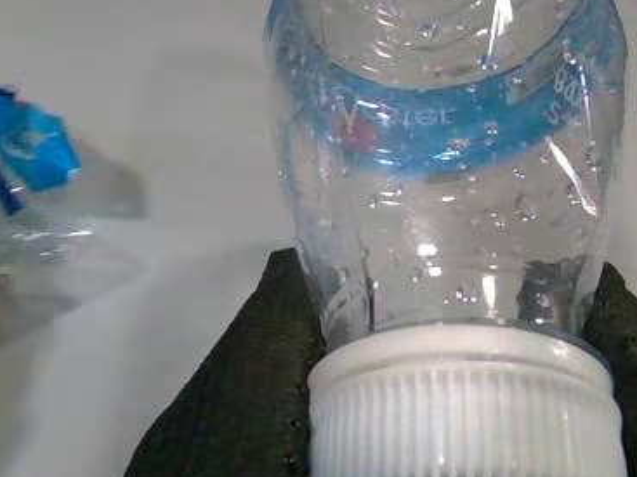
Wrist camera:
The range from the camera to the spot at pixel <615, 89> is 9.1 centimeters.
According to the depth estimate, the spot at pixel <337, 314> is 7.5 centimeters from the camera.
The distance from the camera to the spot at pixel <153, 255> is 20.3 centimeters.
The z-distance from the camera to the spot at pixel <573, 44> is 8.8 centimeters.
